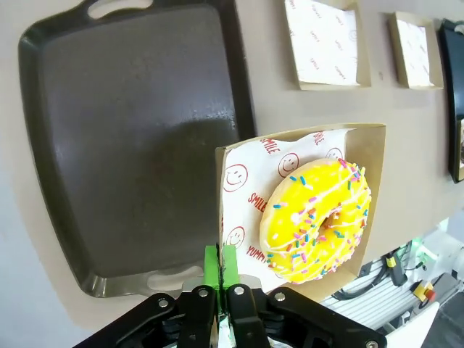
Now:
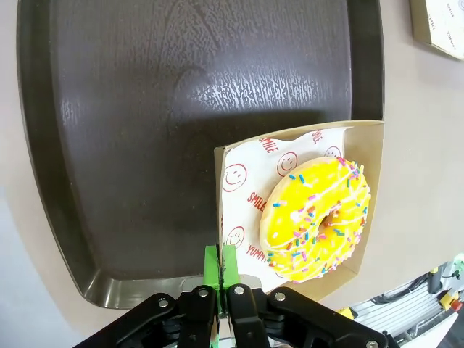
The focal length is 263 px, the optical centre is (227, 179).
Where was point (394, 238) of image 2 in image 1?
hidden
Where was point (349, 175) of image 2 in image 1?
moved
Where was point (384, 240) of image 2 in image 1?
hidden
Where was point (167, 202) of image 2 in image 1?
[129, 220]
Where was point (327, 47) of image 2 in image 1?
[218, 109]
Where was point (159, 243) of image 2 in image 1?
[127, 247]
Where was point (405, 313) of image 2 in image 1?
[377, 307]
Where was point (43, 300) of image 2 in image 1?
[52, 299]
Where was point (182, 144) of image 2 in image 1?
[133, 184]
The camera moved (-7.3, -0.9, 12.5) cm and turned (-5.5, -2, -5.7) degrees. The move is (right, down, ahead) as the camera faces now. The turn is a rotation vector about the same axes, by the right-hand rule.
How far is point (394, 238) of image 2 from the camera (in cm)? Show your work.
In image 1: hidden, so can't triangulate
Depth by eye ≈ 28.8 cm
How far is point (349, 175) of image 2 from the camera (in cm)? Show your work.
In image 1: it moved, so can't triangulate
Depth by eye ≈ 16.8 cm
